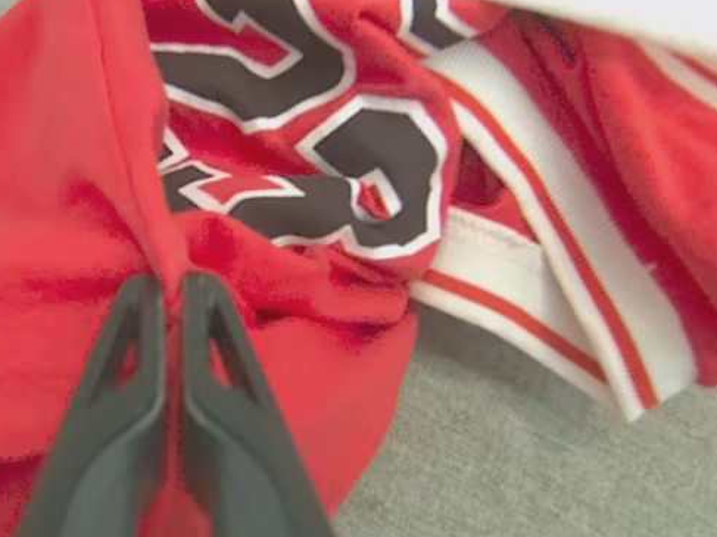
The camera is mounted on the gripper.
What's the z-distance of the point at column 597, row 112 from the camera? (in centimetres) Format: JSON
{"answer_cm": 16.8}
What is the distance between the point at column 209, row 203 and the point at column 663, row 495, measured point to point? (in centimetres) Format: JSON
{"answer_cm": 13.3}
I want to know how far the point at column 320, row 289 is from the camera. (in centimetres) Format: JSON
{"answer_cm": 15.3}
Tell me: the point at column 361, row 505 or the point at column 663, row 495, which is nearer the camera? Format: JSON
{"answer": "point at column 361, row 505"}
What's the distance to the point at column 209, row 203 from the camera position? (in centimetres) Format: JSON
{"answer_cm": 14.6}
What is the depth value of the point at column 427, row 43? (in centimetres) Format: JSON
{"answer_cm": 15.1}
What depth would a depth sensor at the camera report for the point at column 34, row 162? (in centimetres) Format: JSON
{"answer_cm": 13.5}
